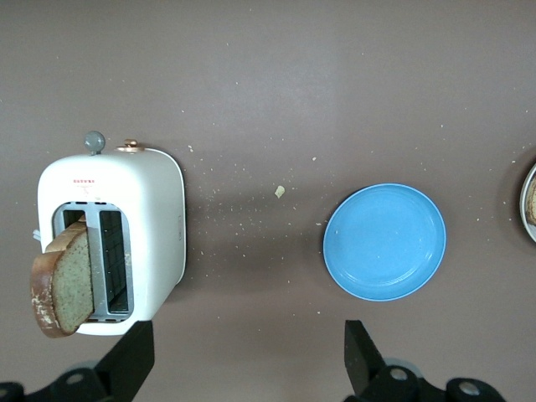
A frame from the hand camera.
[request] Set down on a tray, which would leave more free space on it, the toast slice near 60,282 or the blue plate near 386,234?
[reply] the toast slice
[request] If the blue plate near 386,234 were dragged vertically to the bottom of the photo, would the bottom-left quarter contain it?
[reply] no
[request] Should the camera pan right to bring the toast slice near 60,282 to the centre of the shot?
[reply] no
